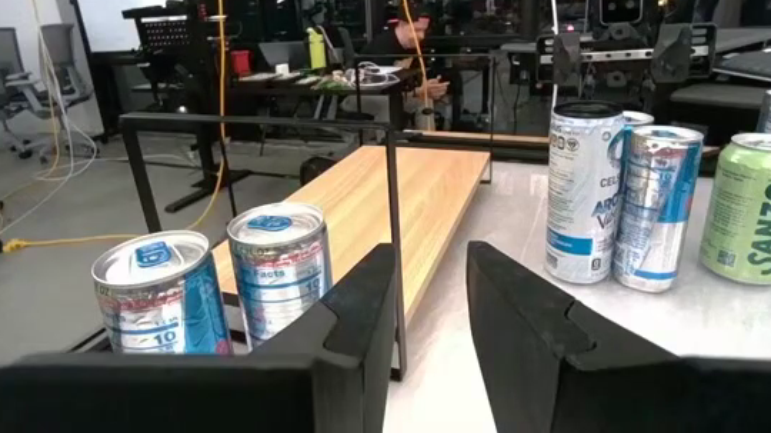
forward reach from the fingertips to the silver can at (276, 233) ... 4.7 in.
the green can at (768, 167) forward offset from the fingertips along the gripper's pointing direction ... 9.9 in.
